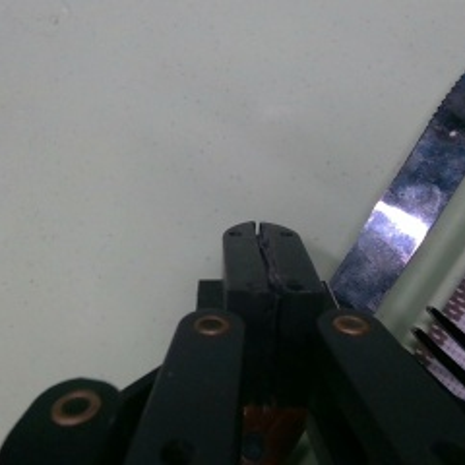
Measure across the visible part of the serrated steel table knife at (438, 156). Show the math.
Actual span: about 1.4 cm
Edge pixels: (417, 143), (464, 173)
Span in pixels = sqrt((464 - 417)^2 + (173 - 143)^2) = 56 px
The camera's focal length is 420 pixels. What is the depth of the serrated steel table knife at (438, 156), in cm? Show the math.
Depth = focal length * actual span / span in pixels = 420 * 1.4 / 56 = 10.5 cm
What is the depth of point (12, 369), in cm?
11.9
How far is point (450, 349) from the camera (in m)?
0.100
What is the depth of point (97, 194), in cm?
13.4
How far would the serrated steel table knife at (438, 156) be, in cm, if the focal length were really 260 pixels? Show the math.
Depth = focal length * actual span / span in pixels = 260 * 1.4 / 56 = 6.5 cm
